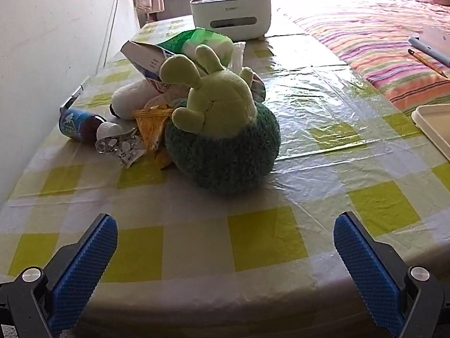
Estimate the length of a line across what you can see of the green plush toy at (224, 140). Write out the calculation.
Physical size ≈ 12.5 cm
Endpoints: (182, 55), (248, 188)
Size in the image = √((248 − 182)² + (188 − 55)²) = 148 px
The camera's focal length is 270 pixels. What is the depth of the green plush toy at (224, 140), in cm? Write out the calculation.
Distance from the camera = focal length × physical size / size in the image = 270 × 12.5 / 148 = 22.8 cm
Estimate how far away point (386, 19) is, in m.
0.82
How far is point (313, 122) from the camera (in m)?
0.34
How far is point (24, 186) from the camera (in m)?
0.29
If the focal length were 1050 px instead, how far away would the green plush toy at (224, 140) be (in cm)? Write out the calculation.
Distance from the camera = focal length × physical size / size in the image = 1050 × 12.5 / 148 = 88.7 cm
